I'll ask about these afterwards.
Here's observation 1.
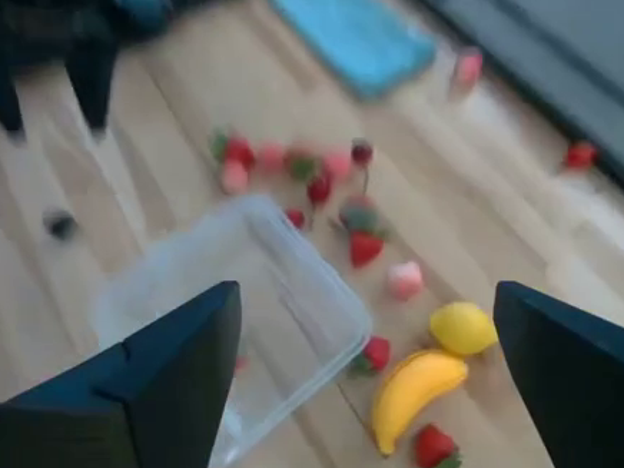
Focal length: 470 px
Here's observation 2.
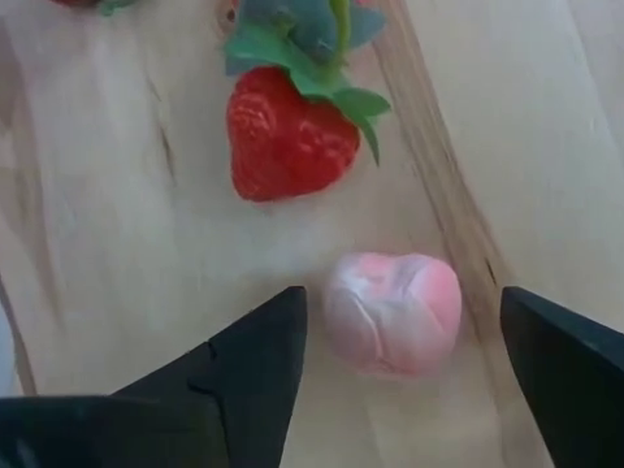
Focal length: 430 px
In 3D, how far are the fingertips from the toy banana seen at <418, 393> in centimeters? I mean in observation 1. Roughly 29.2 centimetres.
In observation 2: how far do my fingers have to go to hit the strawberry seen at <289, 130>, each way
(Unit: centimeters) Move 2.9 centimetres to the left, 4.5 centimetres up and 0.2 centimetres back.
